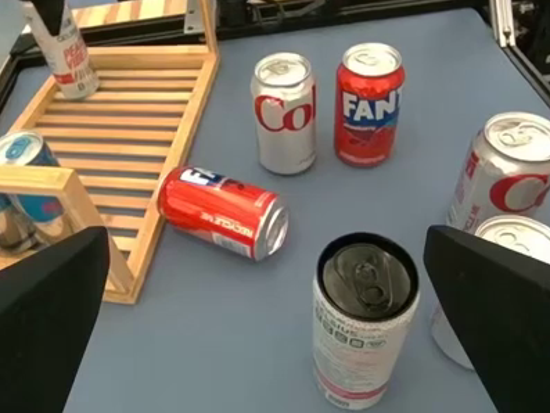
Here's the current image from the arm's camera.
How far must the arm move sideways so the gripper is aligned with the red canned beverage at (x=370, y=74)? (in mm) Roughly is fine. Answer: Right 126 millimeters.
How far must the arm move sideways so the gripper is aligned with the slim Red Bull can at (x=20, y=148)? (in mm) Roughly is fine. Answer: Left 191 millimeters.
What's the distance to the red canned beverage at (x=370, y=74) from the camera position? (in mm) Roughly is fine. Answer: 424 millimeters.
